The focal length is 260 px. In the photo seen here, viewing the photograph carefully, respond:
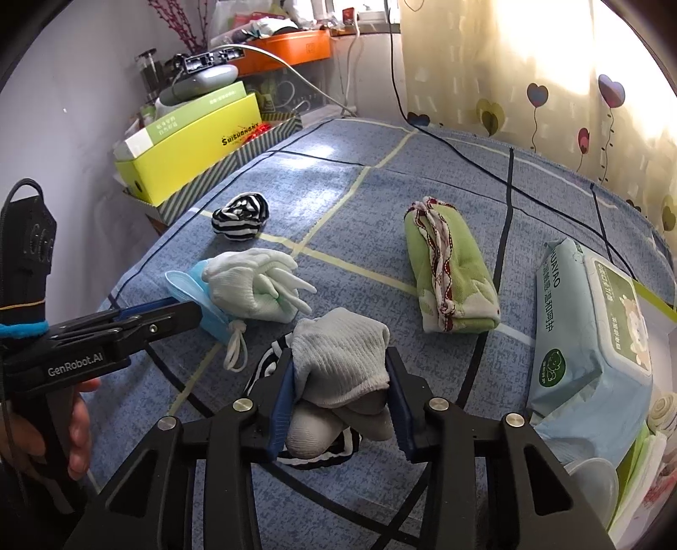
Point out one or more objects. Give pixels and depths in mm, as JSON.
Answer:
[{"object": "grey sock", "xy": [343, 360], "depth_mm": 102}]

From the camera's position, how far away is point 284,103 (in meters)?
0.477

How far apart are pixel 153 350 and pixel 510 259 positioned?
33.1cm

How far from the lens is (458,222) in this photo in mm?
187

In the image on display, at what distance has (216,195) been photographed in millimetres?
306

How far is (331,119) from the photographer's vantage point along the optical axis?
438 mm

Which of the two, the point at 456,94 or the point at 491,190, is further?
the point at 456,94

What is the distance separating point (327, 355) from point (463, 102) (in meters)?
0.483

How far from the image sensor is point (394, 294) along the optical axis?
19.3cm

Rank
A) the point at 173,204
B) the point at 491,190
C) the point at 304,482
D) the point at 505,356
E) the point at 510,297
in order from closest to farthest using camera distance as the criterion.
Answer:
1. the point at 304,482
2. the point at 505,356
3. the point at 510,297
4. the point at 491,190
5. the point at 173,204

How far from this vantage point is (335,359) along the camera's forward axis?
0.337 ft

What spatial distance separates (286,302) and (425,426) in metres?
0.122

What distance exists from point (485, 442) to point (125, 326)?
0.168 metres

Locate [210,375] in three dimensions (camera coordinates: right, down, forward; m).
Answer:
(-0.094, 0.065, 0.168)

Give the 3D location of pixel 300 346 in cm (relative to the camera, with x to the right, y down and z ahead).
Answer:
(-1.7, 2.6, 11.4)

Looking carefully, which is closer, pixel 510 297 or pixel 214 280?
pixel 214 280

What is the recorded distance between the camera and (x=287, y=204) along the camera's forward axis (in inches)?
10.94

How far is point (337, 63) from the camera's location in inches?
17.90
